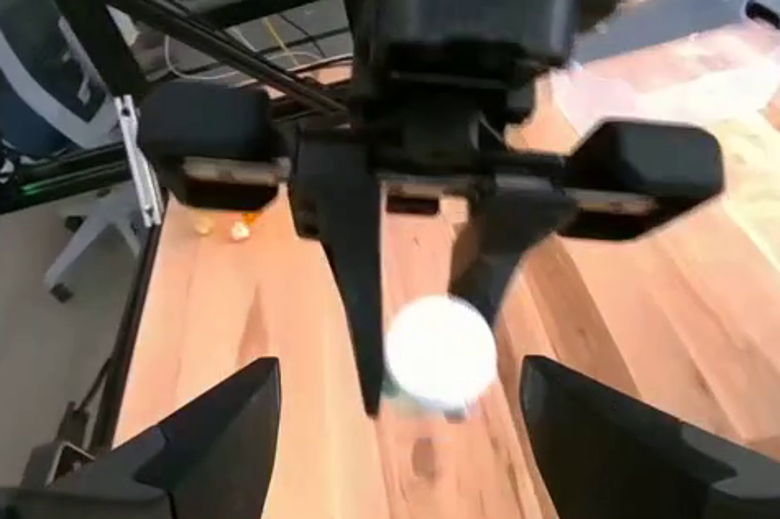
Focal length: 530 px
Prompt: Along the approach vector, what's the offset from the TCP to the white cap?
Response: 2.4 cm in the pointing direction.

Prompt: Could you work out how far sideways the hand must move to line up with the white cap?
Response: Roughly 1.0 cm right for the white cap.

